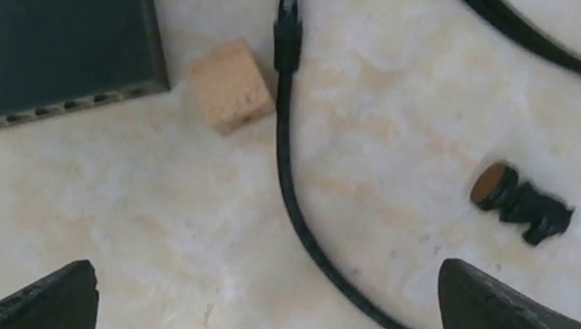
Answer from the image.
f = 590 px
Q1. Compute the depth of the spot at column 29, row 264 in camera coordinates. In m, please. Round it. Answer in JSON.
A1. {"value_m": 0.28}

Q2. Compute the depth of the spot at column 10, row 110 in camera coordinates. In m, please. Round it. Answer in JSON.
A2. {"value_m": 0.27}

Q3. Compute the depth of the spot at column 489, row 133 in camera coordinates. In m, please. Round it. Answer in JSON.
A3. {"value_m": 0.27}

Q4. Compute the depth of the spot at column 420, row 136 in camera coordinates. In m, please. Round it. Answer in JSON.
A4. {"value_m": 0.27}

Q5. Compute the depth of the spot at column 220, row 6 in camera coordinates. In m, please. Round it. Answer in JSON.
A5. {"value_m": 0.29}

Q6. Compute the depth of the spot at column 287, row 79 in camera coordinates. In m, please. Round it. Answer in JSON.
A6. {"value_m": 0.28}

